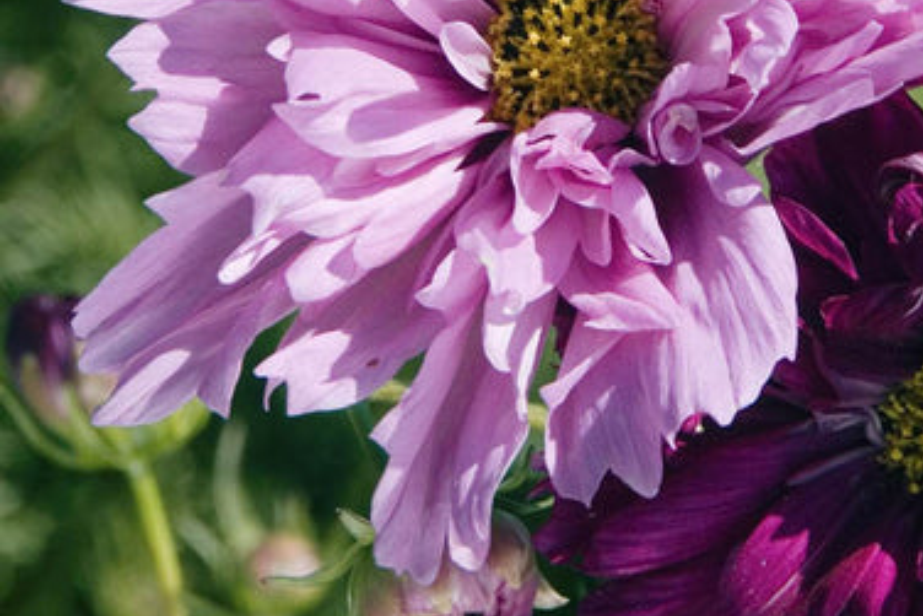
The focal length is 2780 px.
[INFO] estimated depth of the flower bud near (467, 592): 231 mm
